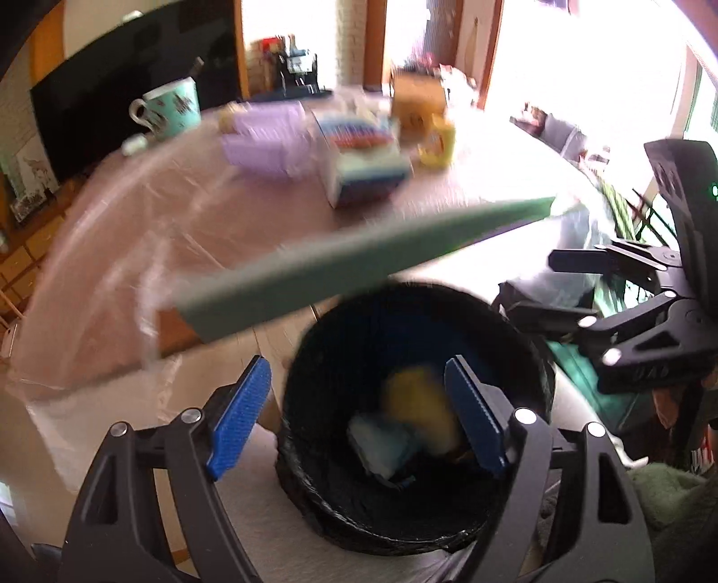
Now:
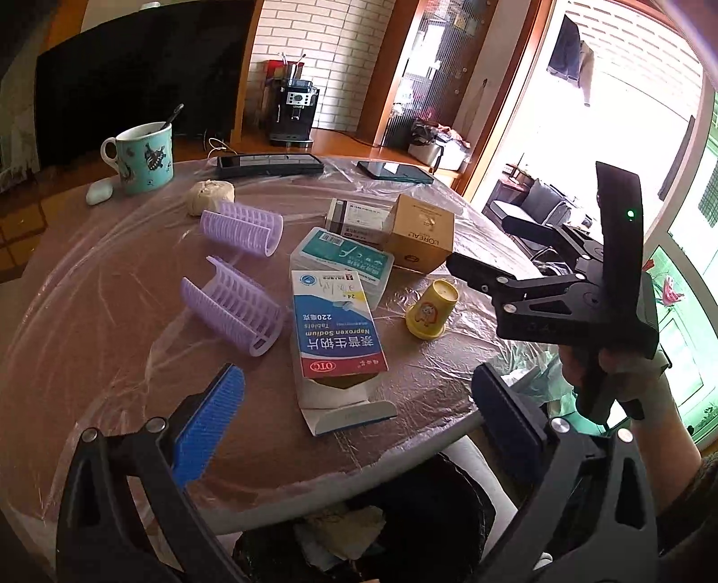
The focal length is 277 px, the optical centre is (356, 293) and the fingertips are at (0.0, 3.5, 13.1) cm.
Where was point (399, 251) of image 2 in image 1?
[404, 114]
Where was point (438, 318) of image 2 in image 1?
[444, 148]
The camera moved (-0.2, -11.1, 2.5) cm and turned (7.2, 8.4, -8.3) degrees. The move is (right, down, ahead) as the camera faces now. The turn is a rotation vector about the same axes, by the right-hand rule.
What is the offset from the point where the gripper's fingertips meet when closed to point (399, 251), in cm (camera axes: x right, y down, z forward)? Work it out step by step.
In image 1: (404, 114)
Lens distortion: too large to triangulate
Estimated depth ≈ 24.4 cm
Right of the camera = (x - centre x) × depth / focal length = (399 - 356) × 24.4 / 277 = 3.8 cm
Down from the camera = (y - centre y) × depth / focal length = (251 - 293) × 24.4 / 277 = -3.7 cm
Offset = (right, down, depth) - fingertips = (3.8, -3.7, 24.4) - (0.0, 3.5, 13.1) = (3.8, -7.2, 11.3) cm
Between the fingers? no
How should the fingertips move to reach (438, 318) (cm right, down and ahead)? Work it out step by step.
In image 1: (444, 148)
Lens distortion: too large to triangulate
Estimated depth ≈ 20.4 cm
Right of the camera ≈ 6.3 cm
Down from the camera ≈ 2.0 cm
Offset = (right, down, depth) - fingertips = (6.3, 2.0, 20.4) - (0.0, 3.5, 13.1) = (6.3, -1.5, 7.3) cm
Between the fingers? no
